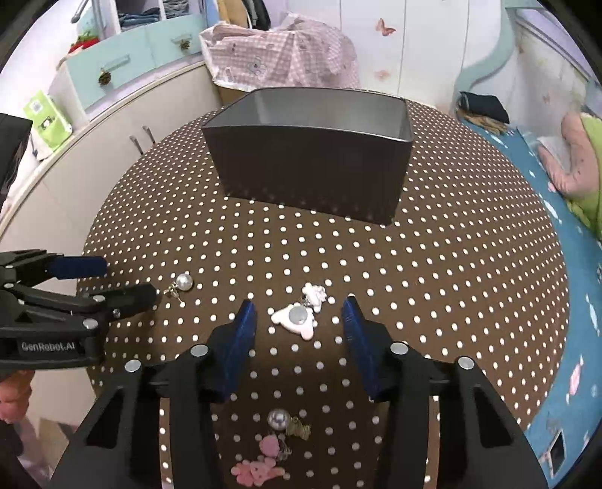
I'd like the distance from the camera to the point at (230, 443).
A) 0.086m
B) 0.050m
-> A
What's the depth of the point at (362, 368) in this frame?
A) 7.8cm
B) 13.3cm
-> A
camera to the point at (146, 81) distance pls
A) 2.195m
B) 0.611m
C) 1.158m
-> B
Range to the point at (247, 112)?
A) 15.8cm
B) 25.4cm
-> A
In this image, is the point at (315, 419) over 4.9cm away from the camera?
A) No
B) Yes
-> B
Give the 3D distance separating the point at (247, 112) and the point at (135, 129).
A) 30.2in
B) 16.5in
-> A
